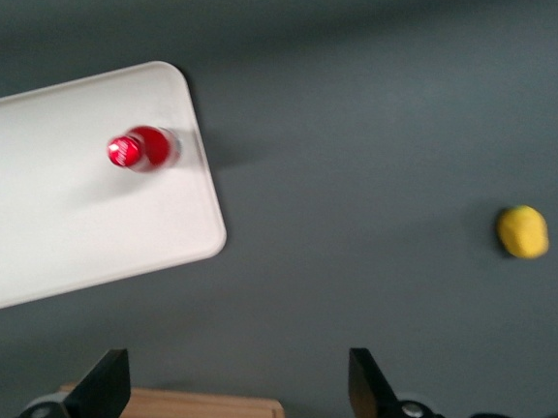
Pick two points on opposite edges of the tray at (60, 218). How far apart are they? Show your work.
Actual size ≈ 26.9 cm
Edge pixels: (47, 88), (95, 284)
Apparent size = √((95 - 47)² + (284 - 88)²) = 202 px
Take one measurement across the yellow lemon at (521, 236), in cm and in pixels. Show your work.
Actual size ≈ 7.9 cm
Edge pixels: (516, 206), (526, 258)
Apparent size = √((526 - 516)² + (258 - 206)²) = 53 px
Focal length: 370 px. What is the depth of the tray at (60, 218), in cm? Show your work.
Depth = focal length · actual size / apparent size = 370 · 26.9 / 202 = 49.3 cm
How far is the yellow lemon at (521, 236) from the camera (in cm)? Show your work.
Depth = focal length · actual size / apparent size = 370 · 7.9 / 53 = 55.2 cm
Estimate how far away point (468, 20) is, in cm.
49.6
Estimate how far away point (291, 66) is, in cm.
49.0
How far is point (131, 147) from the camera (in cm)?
32.6
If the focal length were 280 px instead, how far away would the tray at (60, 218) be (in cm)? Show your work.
Depth = focal length · actual size / apparent size = 280 · 26.9 / 202 = 37.3 cm
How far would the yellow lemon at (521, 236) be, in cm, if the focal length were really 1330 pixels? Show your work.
Depth = focal length · actual size / apparent size = 1330 · 7.9 / 53 = 198.2 cm
